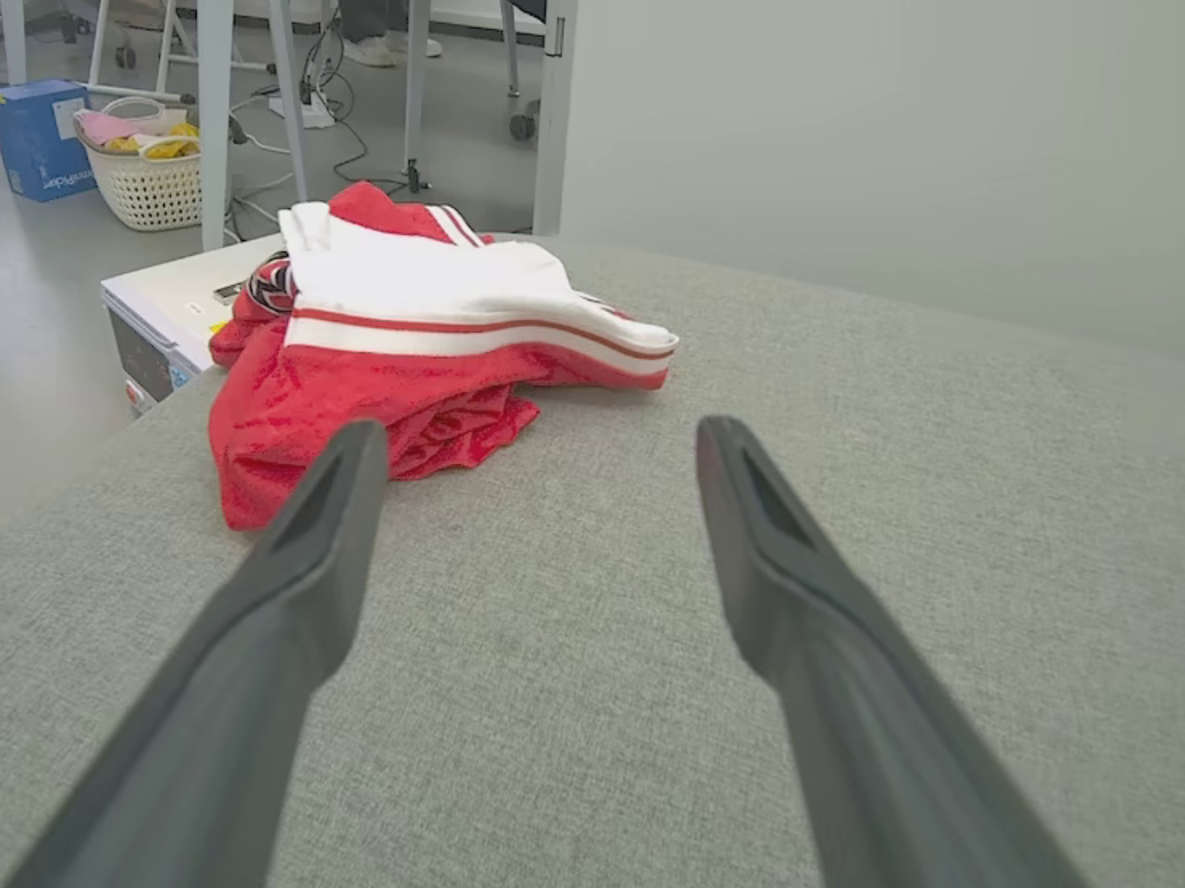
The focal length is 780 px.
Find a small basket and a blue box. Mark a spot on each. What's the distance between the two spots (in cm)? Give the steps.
Small basket: pixel (144, 183), depth ≈ 122.0 cm
Blue box: pixel (31, 108), depth ≈ 129.4 cm
Gap across the image ≈ 27.7 cm
Depth gap = 129.4 - 122.0 = 7.4 cm
Straight-line distance = √(gap across the image² + depth gap²) = √(27.7² + 7.4²) = 28.7 cm
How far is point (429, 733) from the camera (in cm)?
21.3
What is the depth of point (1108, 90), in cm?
52.5
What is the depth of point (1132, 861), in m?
0.185
